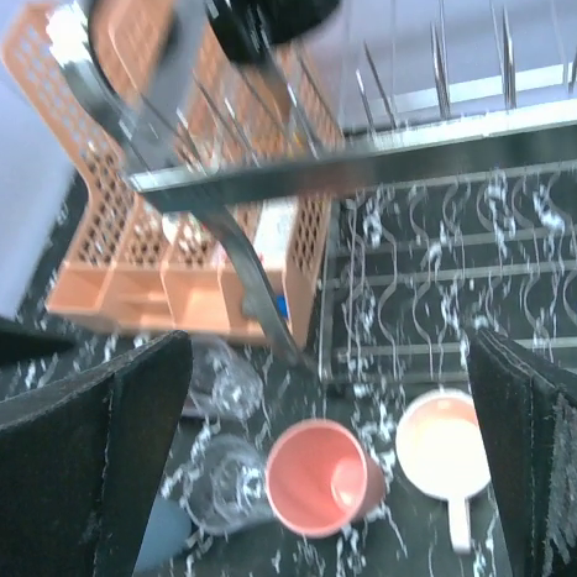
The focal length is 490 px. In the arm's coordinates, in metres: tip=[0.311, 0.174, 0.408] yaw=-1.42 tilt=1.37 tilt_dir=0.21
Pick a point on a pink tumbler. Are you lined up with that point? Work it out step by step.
Pink tumbler: pixel (324, 483)
Where the gripper would land if it went straight down: (453, 467)
Gap right in the picture ≈ -0.132 m
Gap up in the picture ≈ -0.005 m
Picture right, in the arm's axes = (cos(yaw), sin(yaw)) = (cos(-1.42), sin(-1.42)) = (0.150, -0.989)
Picture up, in the arm's axes = (-sin(yaw), cos(yaw)) = (0.989, 0.150)
Move = gap right × picture right + gap up × picture up = -0.132 × (0.150, -0.989) + (-0.005) × (0.989, 0.150) = (-0.025, 0.130) m
Goal = tip + move = (0.311, 0.174) + (-0.025, 0.130) = (0.286, 0.304) m
Length of the move = √((-0.025)² + 0.130²) = 0.132 m
Lined up (within 0.02 m)? 0.132 ≥ 0.02, so no
